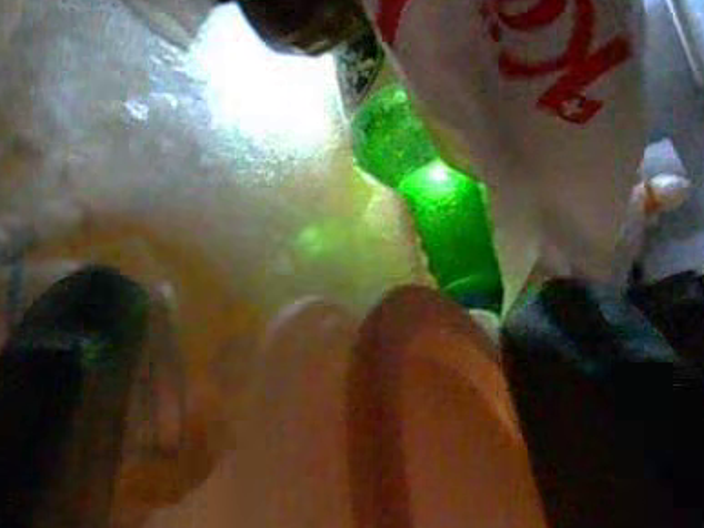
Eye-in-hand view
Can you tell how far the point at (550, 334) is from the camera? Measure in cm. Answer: Its depth is about 8.7 cm.
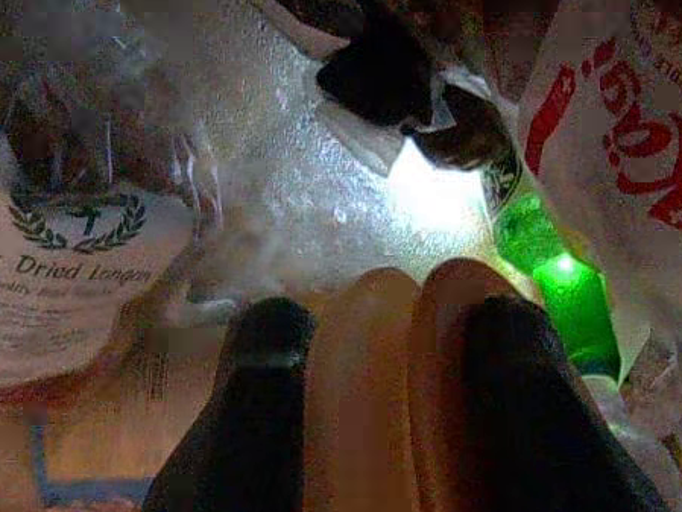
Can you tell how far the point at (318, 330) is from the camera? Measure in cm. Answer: Its depth is about 8.7 cm.
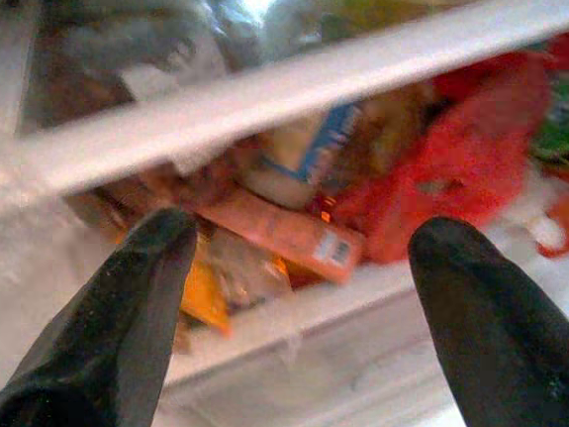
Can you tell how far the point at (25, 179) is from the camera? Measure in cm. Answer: Its depth is about 15.2 cm.
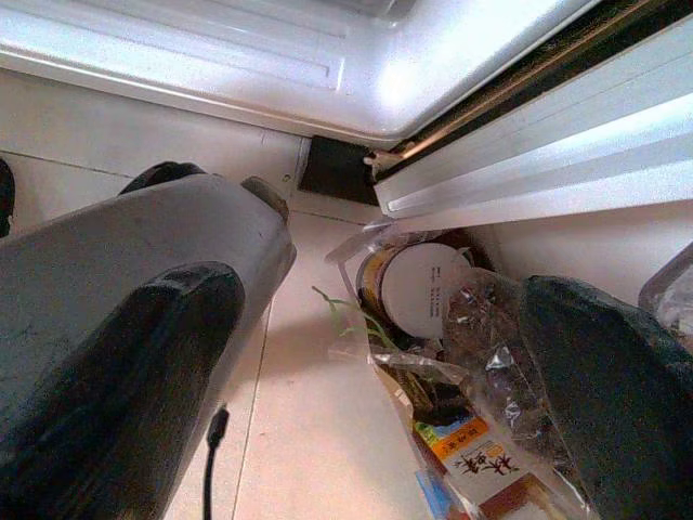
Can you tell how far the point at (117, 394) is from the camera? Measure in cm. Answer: Its depth is about 5.9 cm.
